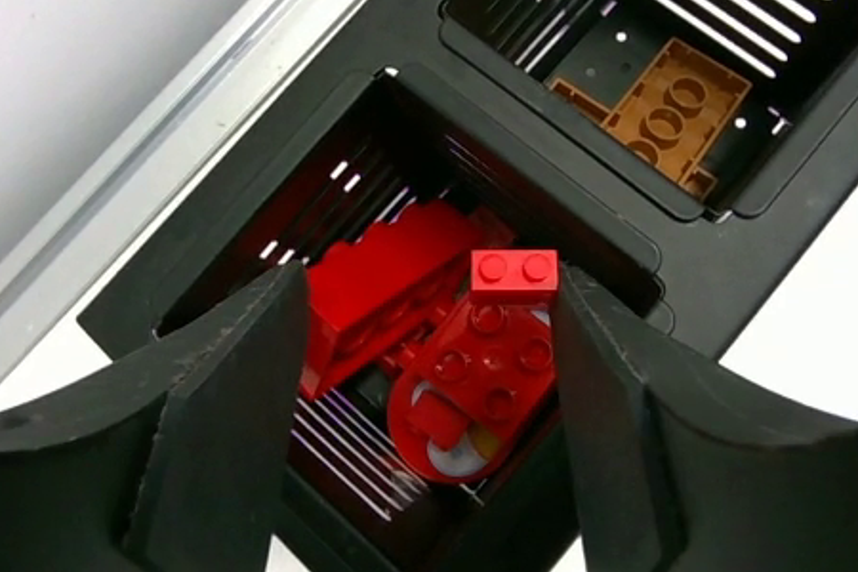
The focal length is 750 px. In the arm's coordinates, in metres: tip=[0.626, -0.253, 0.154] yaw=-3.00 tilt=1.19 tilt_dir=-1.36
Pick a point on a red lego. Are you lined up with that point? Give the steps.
Red lego: at (389, 283)
Going straight down, the gripper lands at: (472, 329)
Gap right in the image ≈ -0.021 m
Gap up in the image ≈ 0.011 m
Image right, in the arm's axes = (cos(yaw), sin(yaw)) = (cos(-3.00), sin(-3.00)) = (-0.990, -0.141)
Image up, in the arm's axes = (-sin(yaw), cos(yaw)) = (0.141, -0.990)
Move = gap right × image right + gap up × image up = -0.021 × (-0.990, -0.141) + 0.011 × (0.141, -0.990) = (0.022, -0.008) m
Goal = tip + move = (0.626, -0.253) + (0.022, -0.008) = (0.648, -0.261) m
Distance to move = √(0.022² + (-0.008)²) = 0.023 m
Lined up (within 0.02 m)? 0.023 ≥ 0.02, so no
